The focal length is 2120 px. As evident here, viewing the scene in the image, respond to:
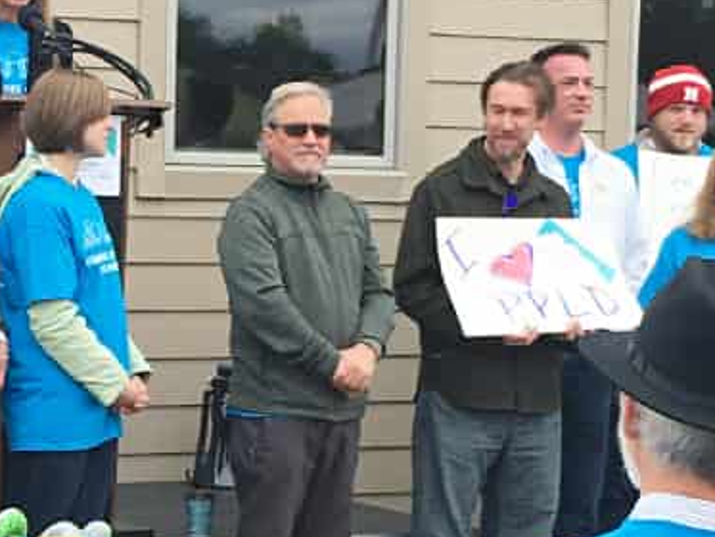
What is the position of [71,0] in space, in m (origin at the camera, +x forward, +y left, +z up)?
(7.76, 1.03, 0.97)

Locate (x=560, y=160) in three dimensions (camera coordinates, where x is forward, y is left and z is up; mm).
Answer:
(7671, -736, 393)

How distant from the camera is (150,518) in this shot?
727 cm

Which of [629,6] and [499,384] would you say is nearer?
[499,384]

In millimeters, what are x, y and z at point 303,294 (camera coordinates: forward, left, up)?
(6720, 168, -82)

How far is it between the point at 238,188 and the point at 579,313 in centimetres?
157

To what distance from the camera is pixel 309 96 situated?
6.73 m

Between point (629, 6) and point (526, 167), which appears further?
point (629, 6)

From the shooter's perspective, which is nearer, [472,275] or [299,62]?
[472,275]

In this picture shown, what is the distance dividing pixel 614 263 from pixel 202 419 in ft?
5.28

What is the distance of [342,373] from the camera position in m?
6.63

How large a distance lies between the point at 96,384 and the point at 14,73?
124 centimetres

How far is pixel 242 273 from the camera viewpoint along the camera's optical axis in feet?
21.9

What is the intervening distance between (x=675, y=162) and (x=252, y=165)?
160cm

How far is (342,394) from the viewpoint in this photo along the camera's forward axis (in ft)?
22.1

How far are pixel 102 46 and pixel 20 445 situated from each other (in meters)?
1.90

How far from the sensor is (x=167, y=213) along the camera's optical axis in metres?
7.92

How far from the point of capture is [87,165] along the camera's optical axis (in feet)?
22.6

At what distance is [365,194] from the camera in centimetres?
817

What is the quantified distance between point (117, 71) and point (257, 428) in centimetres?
160

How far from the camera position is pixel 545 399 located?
706 cm
